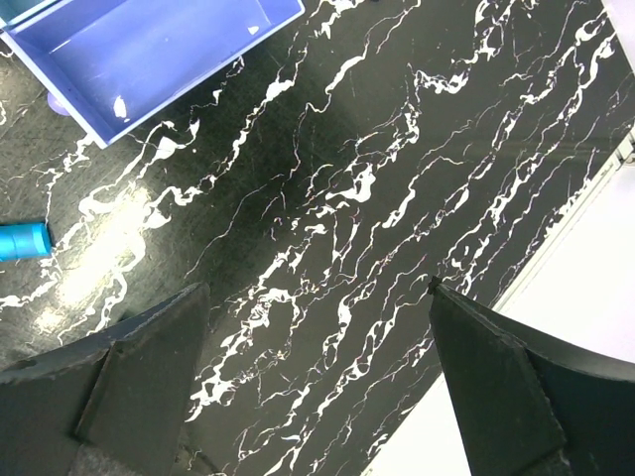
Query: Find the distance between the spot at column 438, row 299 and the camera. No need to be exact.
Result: About 14 cm.
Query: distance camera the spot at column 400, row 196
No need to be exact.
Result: About 42 cm.
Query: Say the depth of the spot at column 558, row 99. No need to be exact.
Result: About 46 cm.
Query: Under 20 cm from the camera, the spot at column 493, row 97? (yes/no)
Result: No.
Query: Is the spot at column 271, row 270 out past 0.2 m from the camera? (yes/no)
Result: Yes.
